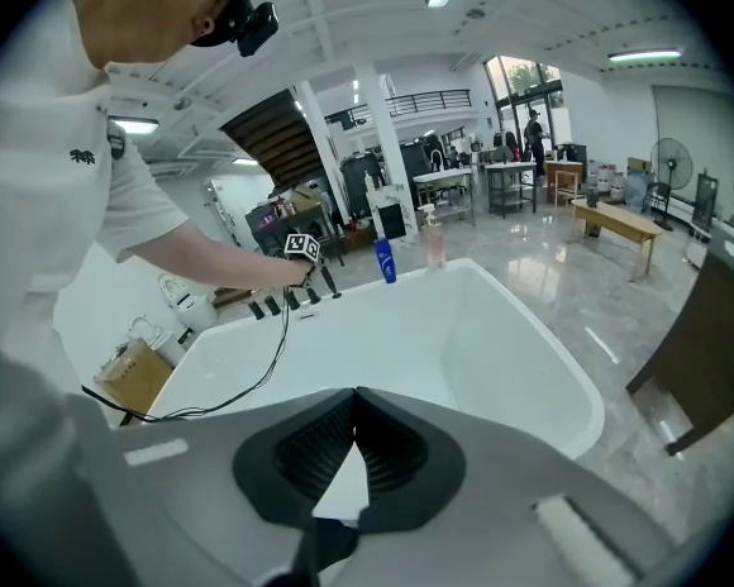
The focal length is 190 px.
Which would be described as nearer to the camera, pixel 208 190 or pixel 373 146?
pixel 208 190

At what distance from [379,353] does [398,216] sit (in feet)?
6.423

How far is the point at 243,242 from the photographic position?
423.1 cm

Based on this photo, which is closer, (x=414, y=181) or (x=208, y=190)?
(x=414, y=181)

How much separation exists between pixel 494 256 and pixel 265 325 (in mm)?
2176

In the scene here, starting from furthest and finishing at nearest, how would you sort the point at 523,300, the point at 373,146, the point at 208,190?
1. the point at 373,146
2. the point at 208,190
3. the point at 523,300

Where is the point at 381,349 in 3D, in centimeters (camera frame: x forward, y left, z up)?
(85.1, -6.7, -25.7)

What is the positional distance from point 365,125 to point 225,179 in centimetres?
571.8

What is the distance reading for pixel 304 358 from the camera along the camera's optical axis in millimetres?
880

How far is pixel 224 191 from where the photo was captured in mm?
3686

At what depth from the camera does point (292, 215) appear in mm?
2234

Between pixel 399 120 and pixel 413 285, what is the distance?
897.6 centimetres

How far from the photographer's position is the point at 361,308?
31.04 inches

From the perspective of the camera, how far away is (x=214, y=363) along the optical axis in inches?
34.01

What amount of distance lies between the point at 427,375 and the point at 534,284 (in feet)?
4.339

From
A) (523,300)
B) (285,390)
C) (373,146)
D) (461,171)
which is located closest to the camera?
(285,390)

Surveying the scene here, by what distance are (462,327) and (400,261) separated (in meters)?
1.656

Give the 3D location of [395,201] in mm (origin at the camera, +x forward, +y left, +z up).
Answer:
(2235, -357, 1133)

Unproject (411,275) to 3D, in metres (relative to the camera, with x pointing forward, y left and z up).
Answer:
(0.791, -0.188, 0.077)

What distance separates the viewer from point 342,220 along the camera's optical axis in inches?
122.37

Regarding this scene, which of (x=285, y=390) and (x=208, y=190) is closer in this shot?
(x=285, y=390)

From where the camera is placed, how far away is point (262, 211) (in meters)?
2.671

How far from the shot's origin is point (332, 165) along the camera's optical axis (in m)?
2.733
